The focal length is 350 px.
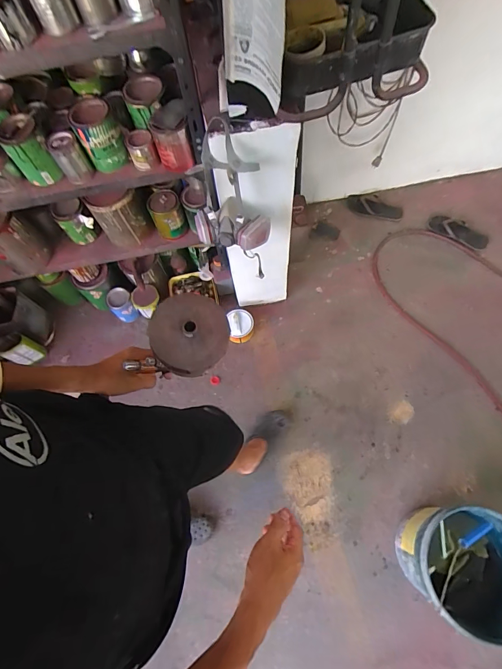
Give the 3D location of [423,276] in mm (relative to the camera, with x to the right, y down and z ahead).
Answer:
(812, -275, 1660)

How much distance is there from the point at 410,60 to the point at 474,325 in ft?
3.975

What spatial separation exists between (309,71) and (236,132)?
193 millimetres

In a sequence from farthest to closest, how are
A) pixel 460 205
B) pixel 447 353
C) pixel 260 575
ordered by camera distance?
pixel 460 205 > pixel 447 353 > pixel 260 575

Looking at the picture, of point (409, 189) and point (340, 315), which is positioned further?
point (409, 189)

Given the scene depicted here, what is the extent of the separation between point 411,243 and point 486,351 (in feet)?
1.944

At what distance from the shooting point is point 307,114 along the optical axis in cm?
75.1

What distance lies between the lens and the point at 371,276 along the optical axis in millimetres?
1661

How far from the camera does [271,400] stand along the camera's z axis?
146.3 centimetres

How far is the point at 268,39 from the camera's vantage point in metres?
0.591

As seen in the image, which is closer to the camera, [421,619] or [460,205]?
[421,619]

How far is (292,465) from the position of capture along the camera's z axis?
136.1 centimetres

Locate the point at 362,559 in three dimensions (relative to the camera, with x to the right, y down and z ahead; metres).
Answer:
(0.389, 0.784, 1.225)

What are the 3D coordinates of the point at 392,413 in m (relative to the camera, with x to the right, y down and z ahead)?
(0.563, 0.316, 1.405)

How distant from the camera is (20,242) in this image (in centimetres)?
120.8

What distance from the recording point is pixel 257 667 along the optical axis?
1.129m

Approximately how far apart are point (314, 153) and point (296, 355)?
858 mm

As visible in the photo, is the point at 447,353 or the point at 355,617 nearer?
the point at 355,617

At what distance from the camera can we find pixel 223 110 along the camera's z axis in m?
0.815

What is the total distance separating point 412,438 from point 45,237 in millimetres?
1584

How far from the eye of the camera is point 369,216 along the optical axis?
5.776ft

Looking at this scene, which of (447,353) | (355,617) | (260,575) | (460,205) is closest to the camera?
(260,575)

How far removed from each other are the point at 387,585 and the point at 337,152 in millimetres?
1660
